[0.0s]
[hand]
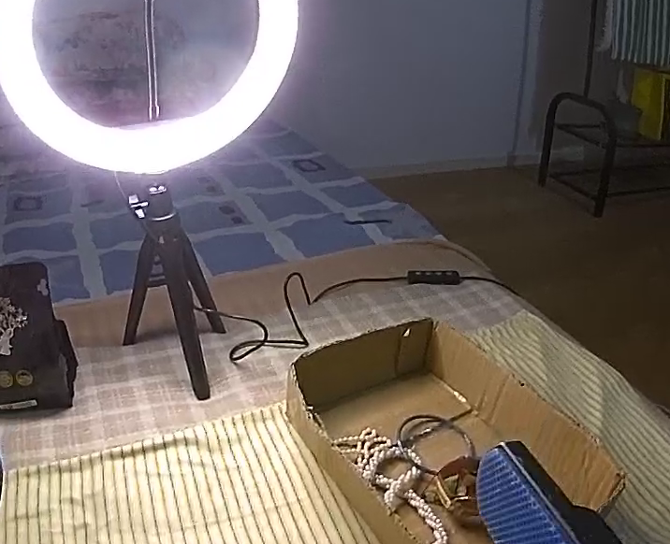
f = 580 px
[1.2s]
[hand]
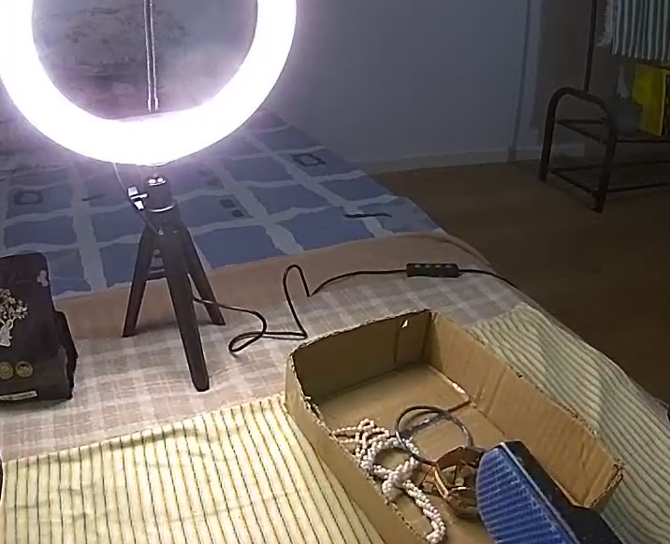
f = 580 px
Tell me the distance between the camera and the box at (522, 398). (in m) The box at (522, 398) sits about 0.48 m away.
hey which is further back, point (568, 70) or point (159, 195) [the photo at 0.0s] That would be point (568, 70).
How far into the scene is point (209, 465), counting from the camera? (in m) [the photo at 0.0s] 0.45 m.
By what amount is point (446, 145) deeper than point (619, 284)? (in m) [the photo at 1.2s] Approximately 0.72 m.
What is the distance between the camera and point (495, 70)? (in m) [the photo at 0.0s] About 2.15 m.
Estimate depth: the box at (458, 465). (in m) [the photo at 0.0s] It's 0.44 m away.
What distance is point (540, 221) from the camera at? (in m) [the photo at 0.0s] Around 1.87 m.
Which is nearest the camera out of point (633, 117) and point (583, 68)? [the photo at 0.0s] It's point (633, 117).
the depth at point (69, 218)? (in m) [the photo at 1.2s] 0.90 m, roughly.
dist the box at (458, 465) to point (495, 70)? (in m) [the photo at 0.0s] They're about 2.03 m apart.
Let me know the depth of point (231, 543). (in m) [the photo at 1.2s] Depth: 0.38 m.
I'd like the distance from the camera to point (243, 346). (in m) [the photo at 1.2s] Depth: 0.60 m.
